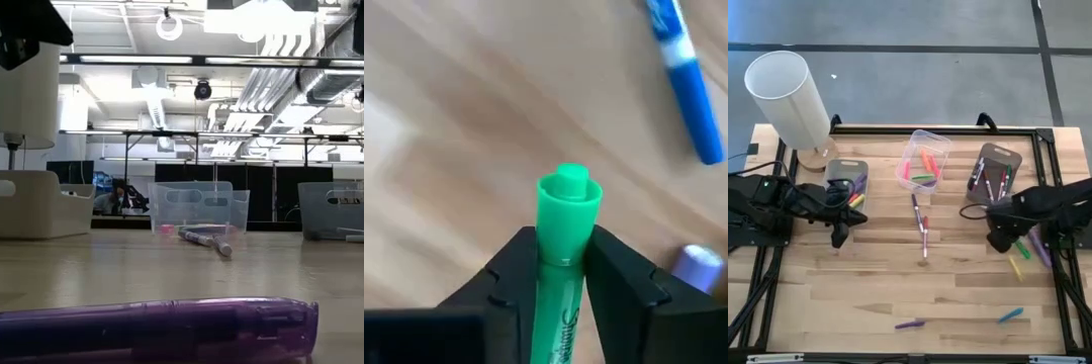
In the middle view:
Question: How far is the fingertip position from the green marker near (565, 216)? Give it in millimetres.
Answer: ~26 mm

